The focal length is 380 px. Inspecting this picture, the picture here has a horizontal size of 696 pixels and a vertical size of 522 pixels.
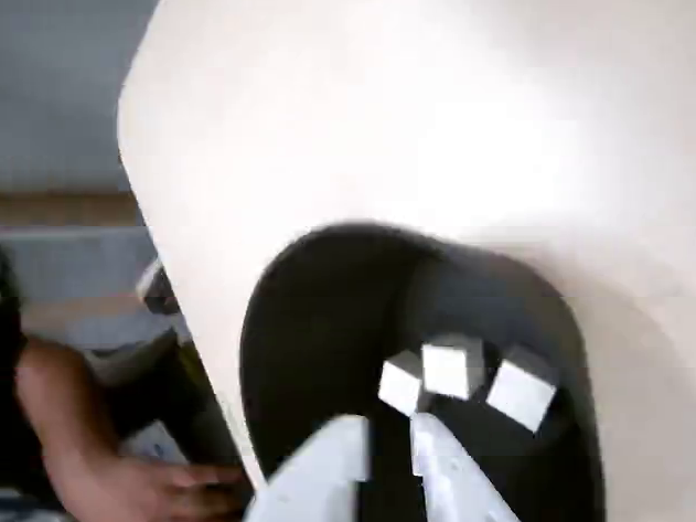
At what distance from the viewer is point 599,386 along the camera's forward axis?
6.76 inches

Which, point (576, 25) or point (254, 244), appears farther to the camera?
point (254, 244)

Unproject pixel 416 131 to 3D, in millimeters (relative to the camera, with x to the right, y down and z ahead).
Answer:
(36, -69, 214)

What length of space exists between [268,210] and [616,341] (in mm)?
218

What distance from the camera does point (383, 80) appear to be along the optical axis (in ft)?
0.735

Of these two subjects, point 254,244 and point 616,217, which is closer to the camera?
point 616,217

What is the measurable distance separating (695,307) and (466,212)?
0.096 m

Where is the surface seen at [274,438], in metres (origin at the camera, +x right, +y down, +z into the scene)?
(-0.034, 0.081, 0.168)

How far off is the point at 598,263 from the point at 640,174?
37mm

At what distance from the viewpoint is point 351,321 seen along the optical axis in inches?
8.30

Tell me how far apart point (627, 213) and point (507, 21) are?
0.100 meters

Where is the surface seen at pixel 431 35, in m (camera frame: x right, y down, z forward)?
(0.042, -0.114, 0.207)

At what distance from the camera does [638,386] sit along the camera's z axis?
0.540 ft

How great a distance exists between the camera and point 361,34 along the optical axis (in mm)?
231

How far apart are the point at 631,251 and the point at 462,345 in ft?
0.255

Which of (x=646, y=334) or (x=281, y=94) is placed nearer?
(x=646, y=334)

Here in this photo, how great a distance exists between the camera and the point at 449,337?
20.5cm

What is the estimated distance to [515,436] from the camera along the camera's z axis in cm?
19.1

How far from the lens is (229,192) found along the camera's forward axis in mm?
313

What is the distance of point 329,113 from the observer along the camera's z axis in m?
0.247

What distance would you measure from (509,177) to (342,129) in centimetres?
10.3
